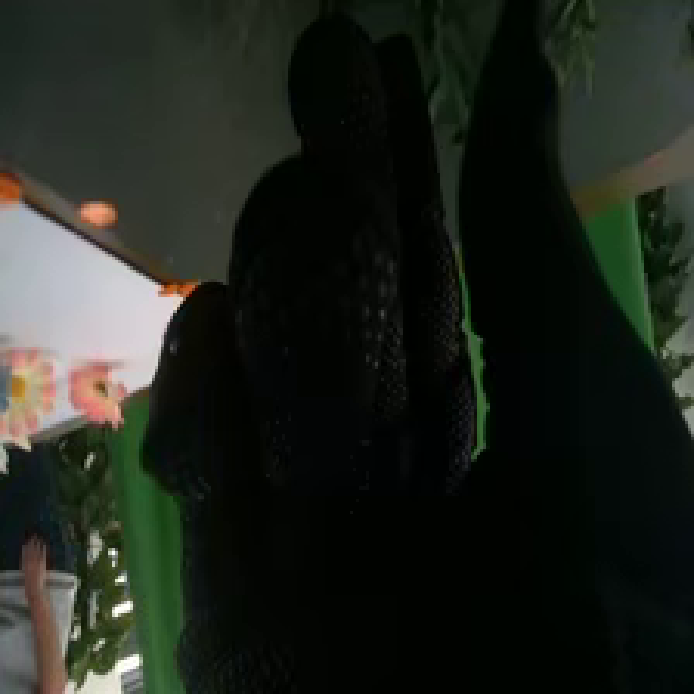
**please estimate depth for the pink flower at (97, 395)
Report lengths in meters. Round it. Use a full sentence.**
The pink flower at (97, 395) has a depth from the camera of 0.30m.

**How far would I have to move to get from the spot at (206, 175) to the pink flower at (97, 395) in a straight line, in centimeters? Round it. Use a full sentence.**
Taking depth into account, the spot at (206, 175) and the pink flower at (97, 395) are 23cm apart.

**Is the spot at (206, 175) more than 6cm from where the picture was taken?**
Yes

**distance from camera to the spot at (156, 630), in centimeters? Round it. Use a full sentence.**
The range from the camera to the spot at (156, 630) is 126cm.

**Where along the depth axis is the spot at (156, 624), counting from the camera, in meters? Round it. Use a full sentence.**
The camera sees the spot at (156, 624) at a depth of 1.26m.

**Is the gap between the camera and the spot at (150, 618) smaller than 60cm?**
No

